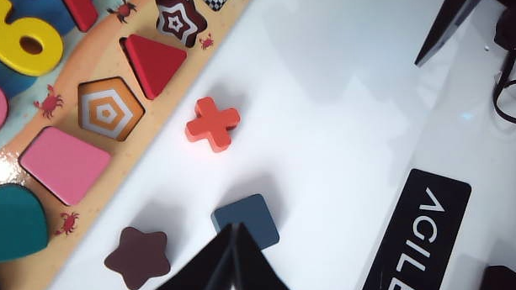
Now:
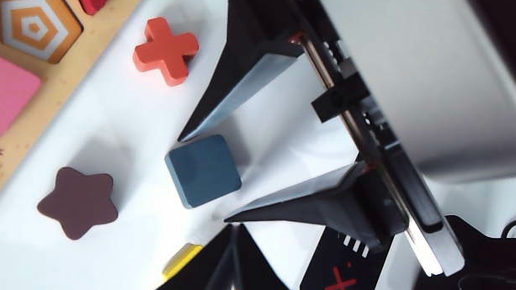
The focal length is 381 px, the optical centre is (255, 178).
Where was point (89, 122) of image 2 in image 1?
[148, 187]
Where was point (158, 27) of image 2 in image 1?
[206, 105]
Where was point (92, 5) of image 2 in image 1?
[152, 92]
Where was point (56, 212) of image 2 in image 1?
[119, 266]
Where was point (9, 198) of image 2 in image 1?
[82, 255]
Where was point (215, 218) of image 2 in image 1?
hidden
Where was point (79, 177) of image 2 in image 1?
[139, 235]
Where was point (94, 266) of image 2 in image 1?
out of view
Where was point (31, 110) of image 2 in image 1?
[102, 180]
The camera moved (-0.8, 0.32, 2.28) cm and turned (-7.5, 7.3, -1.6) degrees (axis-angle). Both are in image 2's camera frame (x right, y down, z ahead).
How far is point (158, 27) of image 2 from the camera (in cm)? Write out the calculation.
In image 1: (206, 105)
Lens distortion: small
With the camera's turn undone = (206, 105) rotated by (7.5, -7.3, 1.6) degrees = (156, 47)
Disparity in y = 47 - 27 = 20 px
Pixels from centre = 47 - 178 = -131 px
Depth = (focal length * move down - pixels from centre * move ahead) / disparity = (381 * 0.32 - (-131) * 2.28) / 20 = (121.92 - (-298.68)) / 20 = 420.6 / 20 = 21.0 cm
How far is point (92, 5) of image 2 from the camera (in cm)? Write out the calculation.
In image 1: (152, 92)
Lens distortion: small
With the camera's turn undone = (152, 92) rotated by (7.5, -7.3, 1.6) degrees = (96, 28)
Disparity in y = 28 - 5 = 23 px
Pixels from centre = 28 - 178 = -150 px
Depth = (focal length * move down - pixels from centre * move ahead) / disparity = (381 * 0.32 - (-150) * 2.28) / 23 = (121.92 - (-342)) / 23 = 463.92 / 23 = 20.2 cm
